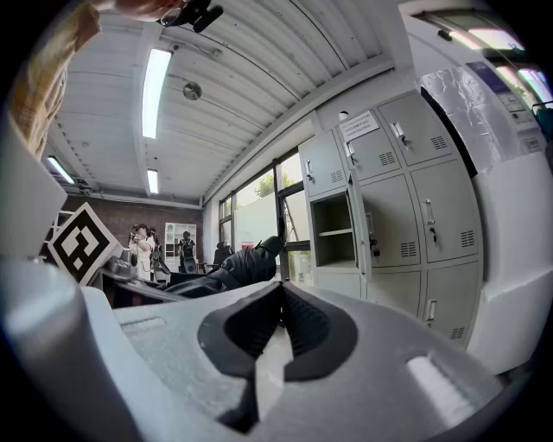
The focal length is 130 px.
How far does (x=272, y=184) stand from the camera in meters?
2.380

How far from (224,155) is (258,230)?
67.04 inches

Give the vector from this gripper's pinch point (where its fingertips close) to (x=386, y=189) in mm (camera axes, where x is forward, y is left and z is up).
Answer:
(416, -535, 196)

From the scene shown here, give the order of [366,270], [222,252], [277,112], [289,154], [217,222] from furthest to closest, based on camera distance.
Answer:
[217,222] > [222,252] > [289,154] > [277,112] > [366,270]

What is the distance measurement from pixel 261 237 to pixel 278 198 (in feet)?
2.756

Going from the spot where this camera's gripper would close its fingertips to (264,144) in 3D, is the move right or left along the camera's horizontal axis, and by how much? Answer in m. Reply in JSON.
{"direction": "left", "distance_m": 0.216}

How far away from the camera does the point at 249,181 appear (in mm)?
2941

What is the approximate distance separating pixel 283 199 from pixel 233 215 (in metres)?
1.770

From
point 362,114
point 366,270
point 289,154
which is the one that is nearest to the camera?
point 366,270

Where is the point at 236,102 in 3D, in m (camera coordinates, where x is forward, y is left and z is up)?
(1.354, 0.559, 1.557)

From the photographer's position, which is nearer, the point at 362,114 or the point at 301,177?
the point at 362,114

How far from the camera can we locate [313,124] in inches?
54.16

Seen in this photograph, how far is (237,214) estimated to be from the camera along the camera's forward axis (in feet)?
10.674

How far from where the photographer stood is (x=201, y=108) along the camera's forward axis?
4.304 feet

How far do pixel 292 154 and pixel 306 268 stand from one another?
5.922 ft

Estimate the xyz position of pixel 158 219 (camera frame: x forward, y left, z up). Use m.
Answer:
(3.385, 3.907, -0.028)

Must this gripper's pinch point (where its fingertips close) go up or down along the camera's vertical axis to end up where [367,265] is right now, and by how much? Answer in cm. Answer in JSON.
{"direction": "down", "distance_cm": 10.5}

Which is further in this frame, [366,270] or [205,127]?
[205,127]

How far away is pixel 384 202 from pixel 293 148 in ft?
6.110

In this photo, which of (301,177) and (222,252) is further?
(222,252)

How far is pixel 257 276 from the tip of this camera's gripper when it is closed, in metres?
0.095

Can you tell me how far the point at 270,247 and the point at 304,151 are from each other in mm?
890

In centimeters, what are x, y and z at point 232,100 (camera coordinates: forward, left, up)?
(131.7, 59.7, 155.9)

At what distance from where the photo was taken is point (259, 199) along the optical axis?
2.601 metres

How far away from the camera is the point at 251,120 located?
170.1cm

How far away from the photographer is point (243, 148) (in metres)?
2.297

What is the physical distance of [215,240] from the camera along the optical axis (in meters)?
3.766
